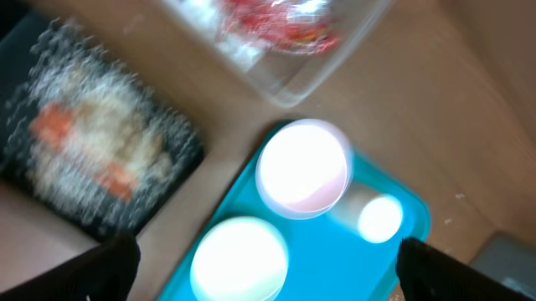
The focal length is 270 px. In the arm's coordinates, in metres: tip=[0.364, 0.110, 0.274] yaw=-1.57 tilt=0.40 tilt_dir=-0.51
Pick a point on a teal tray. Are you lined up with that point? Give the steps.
Teal tray: pixel (341, 267)
Going straight down, the gripper lands at: (225, 153)
Offset right in the picture ≈ 0.176 m
Offset up in the picture ≈ -0.180 m
Picture right, in the arm's axes = (cos(yaw), sin(yaw)) = (cos(-1.57), sin(-1.57)) = (0.001, -1.000)
Picture up, in the arm's axes = (-sin(yaw), cos(yaw)) = (1.000, 0.001)
Move = offset right * picture right + offset up * picture up = 0.176 * (0.001, -1.000) + (-0.180) * (1.000, 0.001) = (-0.180, -0.176) m
Target = tip + move = (0.364, 0.110) + (-0.180, -0.176) = (0.184, -0.066) m
Distance to move = sqrt((-0.180)^2 + (-0.176)^2) = 0.252 m
Lined up (within 0.02 m)? 0.252 >= 0.02, so no
